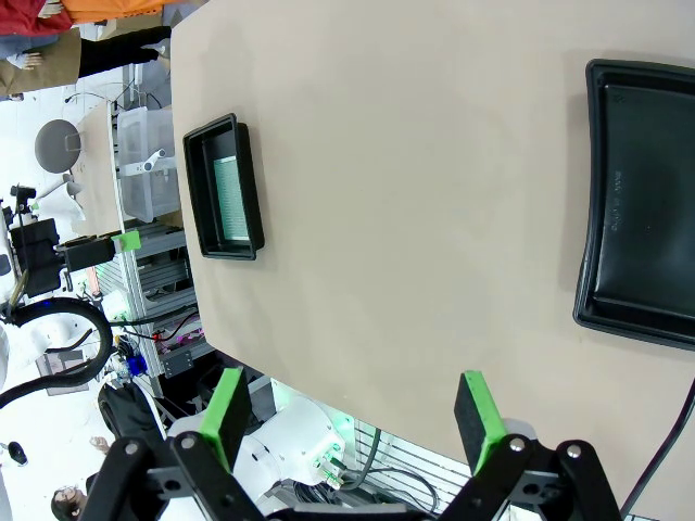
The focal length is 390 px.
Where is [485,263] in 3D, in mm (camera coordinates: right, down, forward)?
(121, -7, 321)

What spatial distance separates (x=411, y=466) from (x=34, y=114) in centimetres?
317.5

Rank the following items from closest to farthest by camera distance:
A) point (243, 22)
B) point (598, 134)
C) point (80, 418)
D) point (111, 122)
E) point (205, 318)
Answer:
1. point (598, 134)
2. point (243, 22)
3. point (205, 318)
4. point (111, 122)
5. point (80, 418)

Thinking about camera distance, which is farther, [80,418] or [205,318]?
[80,418]

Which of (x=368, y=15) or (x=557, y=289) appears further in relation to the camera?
(x=368, y=15)

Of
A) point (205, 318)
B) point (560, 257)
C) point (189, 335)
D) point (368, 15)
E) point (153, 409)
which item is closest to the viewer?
point (560, 257)

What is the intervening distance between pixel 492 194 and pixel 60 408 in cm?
301.8

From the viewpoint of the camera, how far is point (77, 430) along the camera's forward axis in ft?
7.163

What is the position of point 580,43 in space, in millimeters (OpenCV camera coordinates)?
(174, -169, 214)

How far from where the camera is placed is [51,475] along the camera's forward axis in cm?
196.3

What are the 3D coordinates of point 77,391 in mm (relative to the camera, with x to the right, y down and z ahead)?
(-1934, 862, 2235)

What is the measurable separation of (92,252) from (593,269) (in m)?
0.496

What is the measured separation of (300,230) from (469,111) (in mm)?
243

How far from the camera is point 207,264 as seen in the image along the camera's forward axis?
628mm

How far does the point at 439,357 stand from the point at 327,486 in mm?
602

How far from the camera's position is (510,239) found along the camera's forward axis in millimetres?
300

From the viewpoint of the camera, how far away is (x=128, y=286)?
142.4 cm

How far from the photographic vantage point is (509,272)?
30.8 centimetres

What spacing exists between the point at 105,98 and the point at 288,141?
9.779 ft

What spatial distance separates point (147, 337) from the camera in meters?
1.487

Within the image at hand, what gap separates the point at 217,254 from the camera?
541 millimetres

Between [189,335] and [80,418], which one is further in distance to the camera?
[80,418]

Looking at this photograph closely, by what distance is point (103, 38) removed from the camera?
1.963 metres
